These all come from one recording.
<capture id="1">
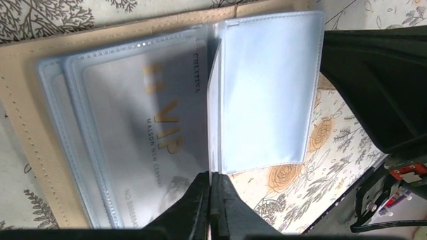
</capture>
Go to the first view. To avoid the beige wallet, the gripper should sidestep right.
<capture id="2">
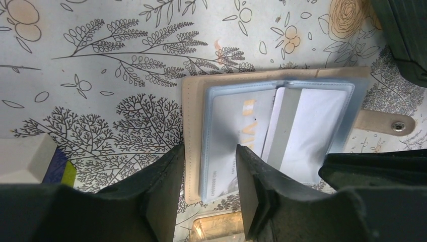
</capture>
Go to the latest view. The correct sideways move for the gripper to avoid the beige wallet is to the left.
